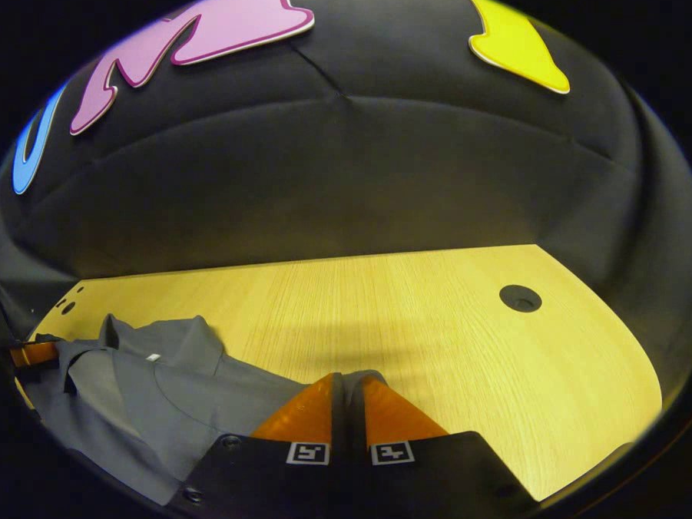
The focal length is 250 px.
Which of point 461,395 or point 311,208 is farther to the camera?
point 311,208

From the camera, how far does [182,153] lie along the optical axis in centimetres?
20.4

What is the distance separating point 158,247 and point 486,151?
18.61 inches

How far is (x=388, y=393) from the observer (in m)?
0.108

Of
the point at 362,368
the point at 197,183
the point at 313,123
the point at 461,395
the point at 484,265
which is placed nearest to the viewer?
the point at 461,395

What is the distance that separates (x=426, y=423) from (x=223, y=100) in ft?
1.027

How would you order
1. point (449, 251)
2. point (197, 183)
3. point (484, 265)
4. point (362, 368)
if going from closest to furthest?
point (362, 368), point (197, 183), point (484, 265), point (449, 251)

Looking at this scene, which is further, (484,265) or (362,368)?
(484,265)

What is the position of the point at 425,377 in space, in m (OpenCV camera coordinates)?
(0.063, 0.103, 0.163)

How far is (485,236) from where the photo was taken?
0.317m

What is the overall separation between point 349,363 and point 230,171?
249 millimetres

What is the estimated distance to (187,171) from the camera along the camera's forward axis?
0.729 feet

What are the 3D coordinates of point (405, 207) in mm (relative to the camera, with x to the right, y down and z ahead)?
(71, -71, 282)

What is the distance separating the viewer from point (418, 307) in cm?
24.0

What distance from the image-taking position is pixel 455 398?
0.140m

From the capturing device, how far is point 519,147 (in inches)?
8.40

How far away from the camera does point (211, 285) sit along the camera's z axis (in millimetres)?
306

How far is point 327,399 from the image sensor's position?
104mm

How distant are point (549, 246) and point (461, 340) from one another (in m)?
0.305

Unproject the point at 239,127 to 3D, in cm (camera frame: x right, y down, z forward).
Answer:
(-10.5, -15.3, 19.6)

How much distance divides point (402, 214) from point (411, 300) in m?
0.118

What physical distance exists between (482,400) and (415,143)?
0.270 meters

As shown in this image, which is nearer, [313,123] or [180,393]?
[180,393]
